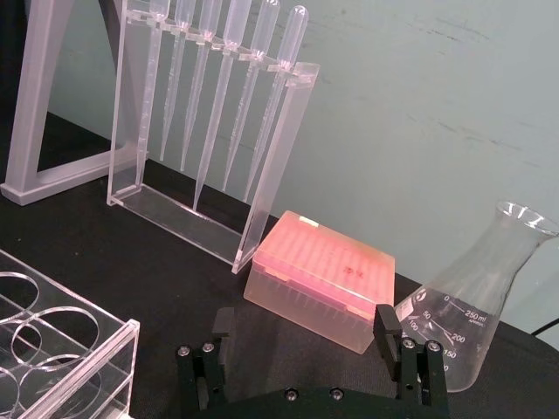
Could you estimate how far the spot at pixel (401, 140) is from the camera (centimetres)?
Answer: 62.5 centimetres
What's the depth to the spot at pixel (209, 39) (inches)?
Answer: 10.3 inches
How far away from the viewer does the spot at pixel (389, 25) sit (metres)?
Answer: 0.558 metres
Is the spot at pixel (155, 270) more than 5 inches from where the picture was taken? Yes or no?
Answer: yes
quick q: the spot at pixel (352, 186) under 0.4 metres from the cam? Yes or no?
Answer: no
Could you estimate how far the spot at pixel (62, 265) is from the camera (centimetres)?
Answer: 26.7 centimetres
